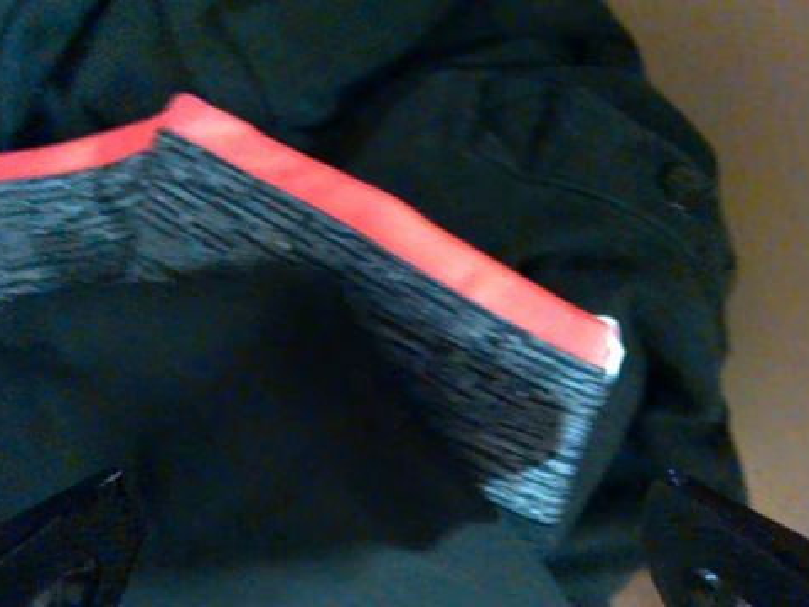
[INFO] the black garment at pixel x=482, y=103 fingertip range: 0.09 metres
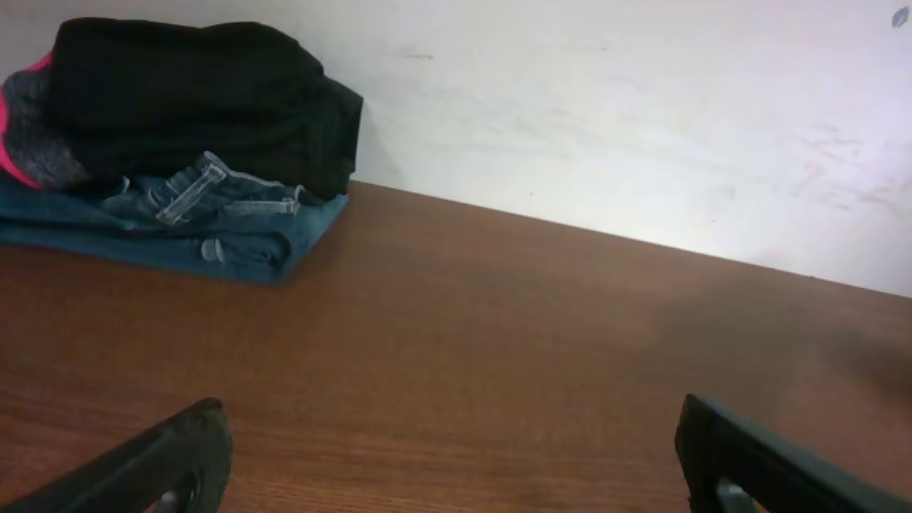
[INFO] the black garment at pixel x=168, y=91 fingertip range: 0.39 metres
